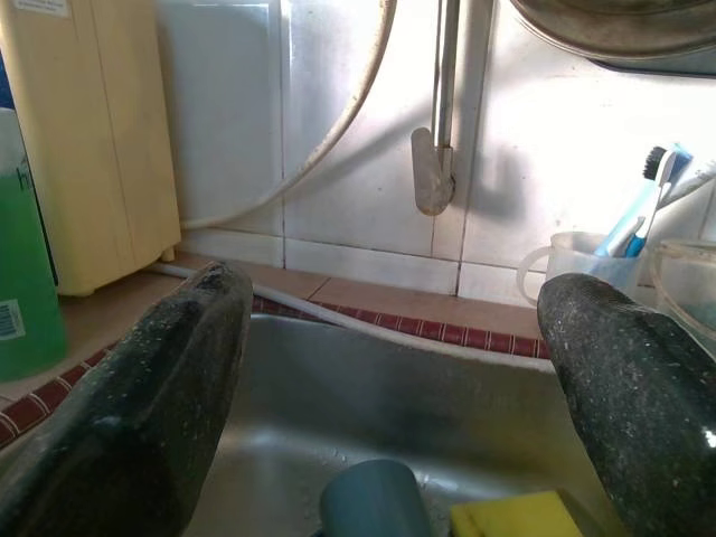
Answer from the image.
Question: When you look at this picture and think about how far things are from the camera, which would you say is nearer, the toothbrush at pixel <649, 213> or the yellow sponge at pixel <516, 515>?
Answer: the toothbrush

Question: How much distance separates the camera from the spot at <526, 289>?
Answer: 42.4 centimetres

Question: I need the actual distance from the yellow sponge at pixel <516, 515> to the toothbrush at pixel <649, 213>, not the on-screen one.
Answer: 25.3 centimetres

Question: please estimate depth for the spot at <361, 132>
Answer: 42.9 centimetres

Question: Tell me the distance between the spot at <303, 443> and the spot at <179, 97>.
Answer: 37.6 centimetres

